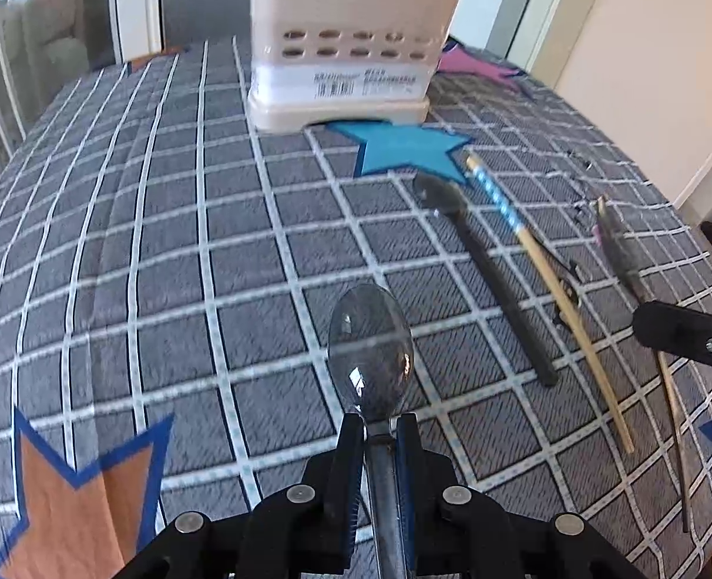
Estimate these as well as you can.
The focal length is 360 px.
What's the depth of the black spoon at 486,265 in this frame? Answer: The depth of the black spoon at 486,265 is 202mm.
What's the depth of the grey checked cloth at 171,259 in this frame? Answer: The depth of the grey checked cloth at 171,259 is 180mm.
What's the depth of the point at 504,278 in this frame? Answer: The depth of the point at 504,278 is 198mm.
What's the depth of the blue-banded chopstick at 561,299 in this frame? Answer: The depth of the blue-banded chopstick at 561,299 is 191mm.
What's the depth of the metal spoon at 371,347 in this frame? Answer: The depth of the metal spoon at 371,347 is 150mm.
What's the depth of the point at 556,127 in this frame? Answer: The depth of the point at 556,127 is 363mm.
